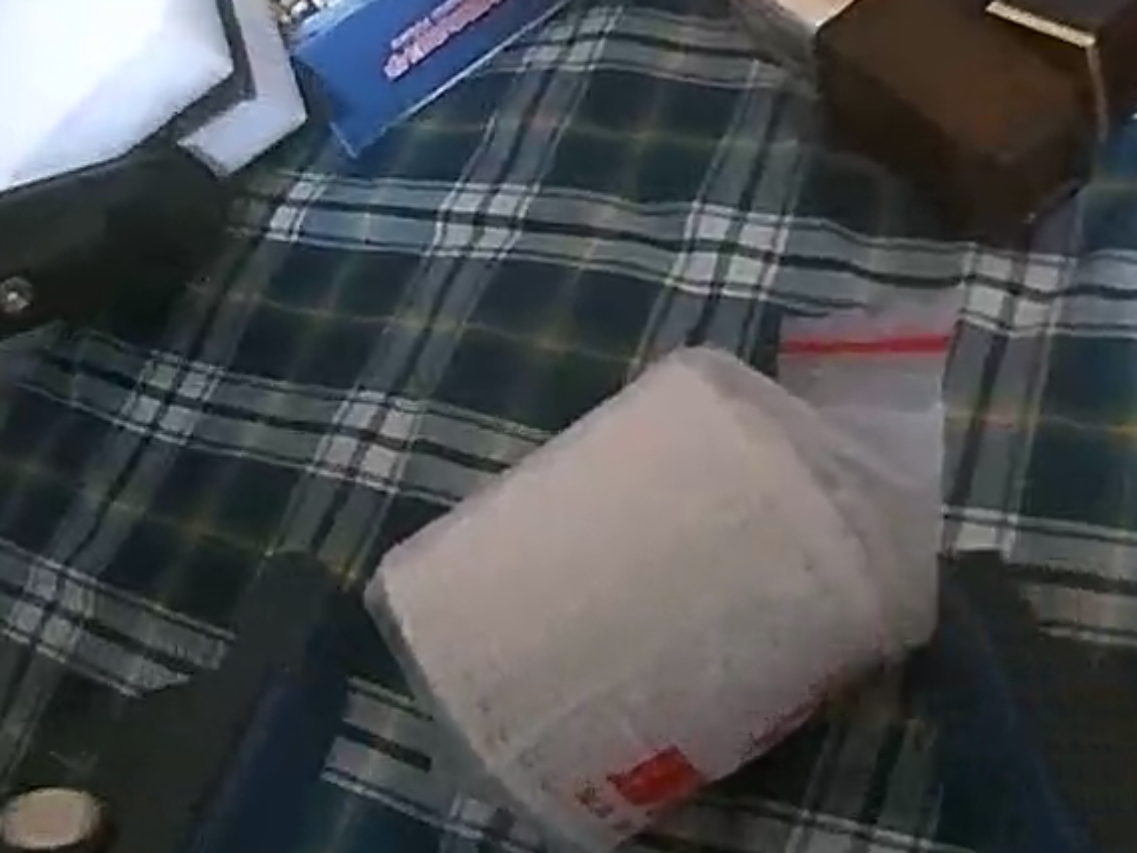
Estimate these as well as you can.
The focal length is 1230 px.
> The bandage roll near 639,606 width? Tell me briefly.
The bandage roll near 639,606 has a width of 4.3 centimetres.
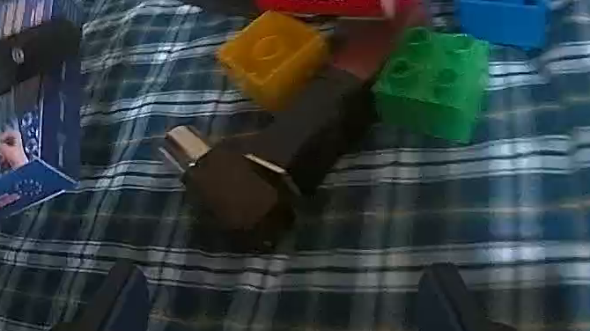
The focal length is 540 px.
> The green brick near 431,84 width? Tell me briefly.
The green brick near 431,84 has a width of 3.4 centimetres.
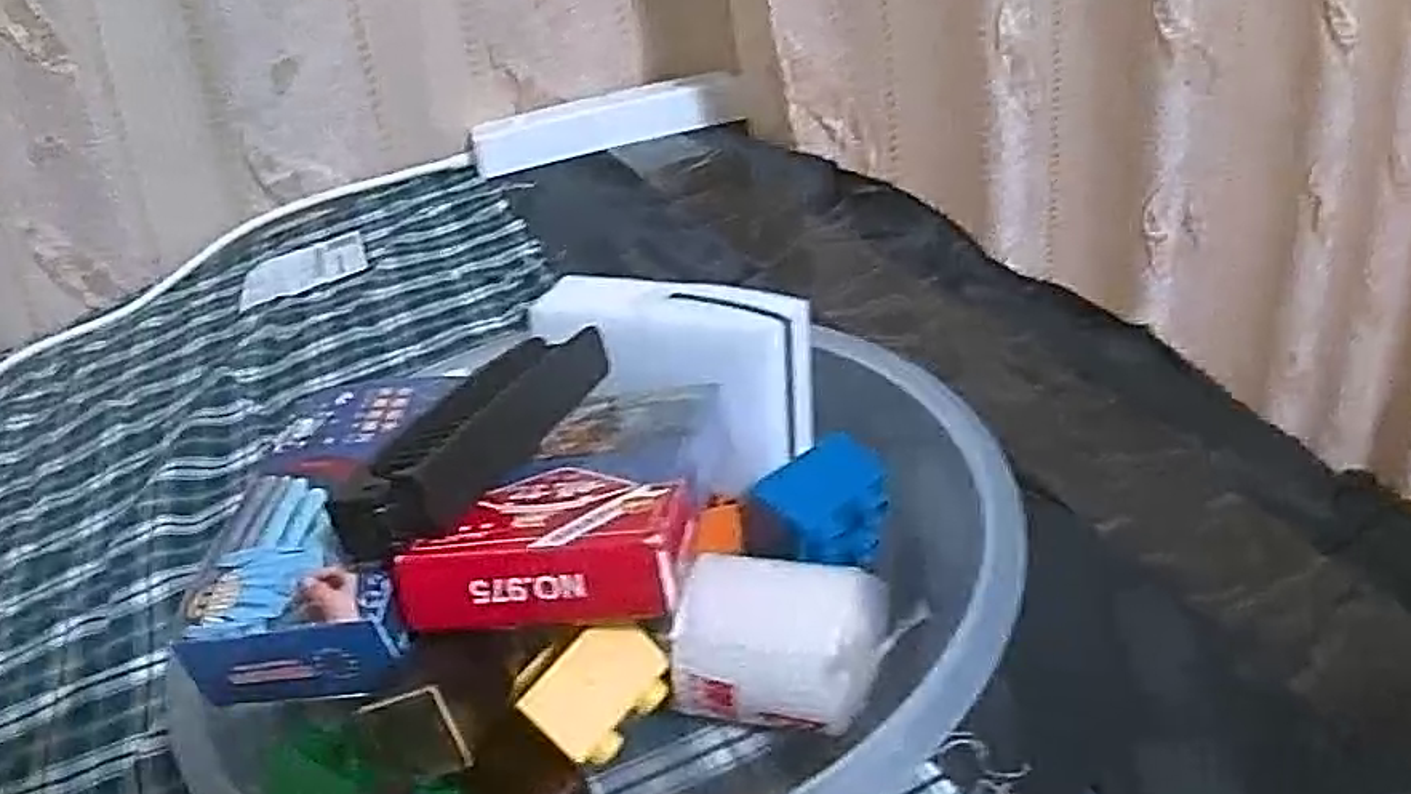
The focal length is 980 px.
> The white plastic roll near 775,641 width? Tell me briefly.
The white plastic roll near 775,641 has a width of 4.5 centimetres.
